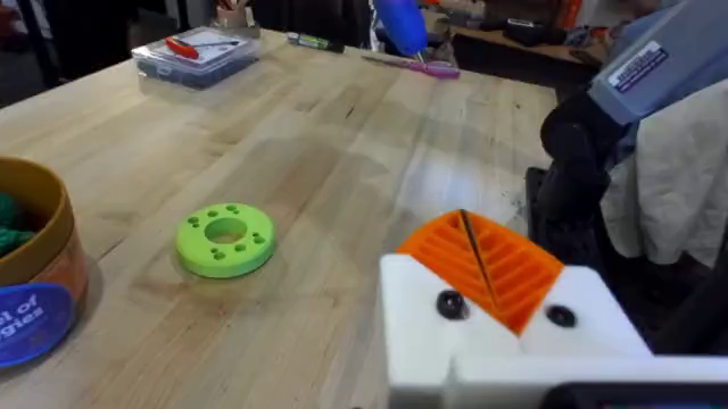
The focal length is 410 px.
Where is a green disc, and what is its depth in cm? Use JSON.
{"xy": [225, 236], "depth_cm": 40.1}
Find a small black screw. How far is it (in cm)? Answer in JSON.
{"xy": [451, 301], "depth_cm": 11.4}
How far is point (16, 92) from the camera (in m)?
2.31
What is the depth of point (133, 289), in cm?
34.4
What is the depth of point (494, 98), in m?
0.79
